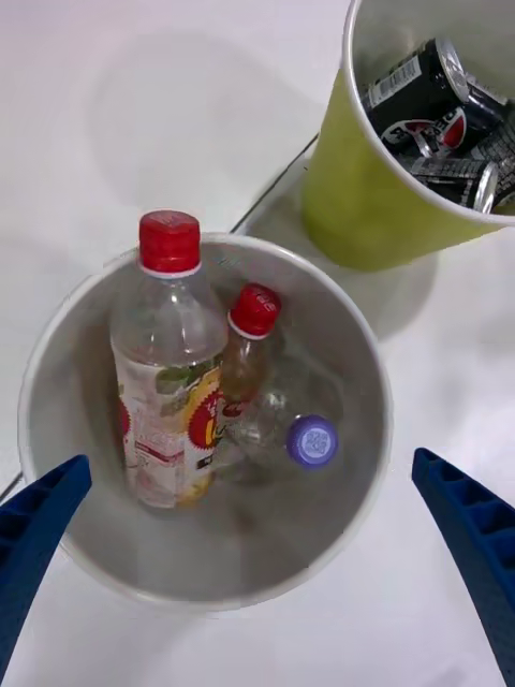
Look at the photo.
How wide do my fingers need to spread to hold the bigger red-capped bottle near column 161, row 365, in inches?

Looks like 2.4 inches.

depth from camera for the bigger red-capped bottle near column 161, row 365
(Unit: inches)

Close to 9.1 inches.

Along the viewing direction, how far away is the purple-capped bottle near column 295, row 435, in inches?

Estimated at 10.2 inches.

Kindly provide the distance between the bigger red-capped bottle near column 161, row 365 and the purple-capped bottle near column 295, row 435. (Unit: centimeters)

Somewhere around 9.2 centimeters.

